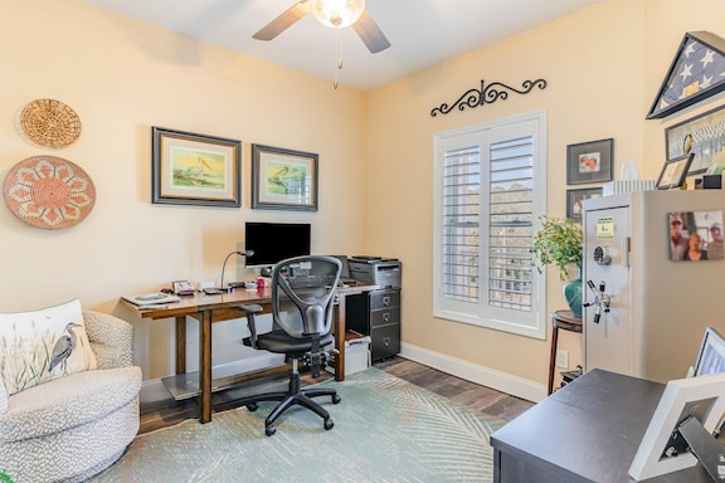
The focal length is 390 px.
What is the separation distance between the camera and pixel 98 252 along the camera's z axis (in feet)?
8.93

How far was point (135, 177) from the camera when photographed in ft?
9.50

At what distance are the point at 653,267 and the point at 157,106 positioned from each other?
10.7 ft

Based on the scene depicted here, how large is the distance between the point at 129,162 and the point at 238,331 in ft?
5.27

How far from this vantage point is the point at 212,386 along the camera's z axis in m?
2.75

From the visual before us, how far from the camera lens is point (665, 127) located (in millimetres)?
2273

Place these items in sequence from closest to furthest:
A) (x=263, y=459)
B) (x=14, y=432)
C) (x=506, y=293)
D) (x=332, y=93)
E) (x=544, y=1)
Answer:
(x=14, y=432) < (x=263, y=459) < (x=544, y=1) < (x=506, y=293) < (x=332, y=93)

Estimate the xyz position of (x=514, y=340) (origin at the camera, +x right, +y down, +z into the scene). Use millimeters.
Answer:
(1206, 788, 3152)

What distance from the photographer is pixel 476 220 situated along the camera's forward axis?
11.2 feet

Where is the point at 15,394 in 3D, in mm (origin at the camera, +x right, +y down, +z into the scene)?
(-1756, 774, 1934)

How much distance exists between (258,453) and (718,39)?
3056 millimetres

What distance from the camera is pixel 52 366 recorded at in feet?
6.96

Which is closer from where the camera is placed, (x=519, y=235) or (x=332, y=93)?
(x=519, y=235)

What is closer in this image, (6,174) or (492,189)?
(6,174)

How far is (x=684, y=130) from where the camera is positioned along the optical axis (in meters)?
2.06

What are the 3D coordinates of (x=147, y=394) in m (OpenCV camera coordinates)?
(-1.61, 1.15, 2.89)

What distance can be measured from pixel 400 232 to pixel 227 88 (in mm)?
2098

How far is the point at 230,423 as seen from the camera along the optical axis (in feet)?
8.41

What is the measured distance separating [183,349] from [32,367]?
1.07 meters

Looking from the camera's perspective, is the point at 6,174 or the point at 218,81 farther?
the point at 218,81

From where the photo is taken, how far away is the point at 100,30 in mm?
2726

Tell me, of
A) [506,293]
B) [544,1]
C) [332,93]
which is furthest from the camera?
[332,93]

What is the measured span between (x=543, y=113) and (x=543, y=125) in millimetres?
84
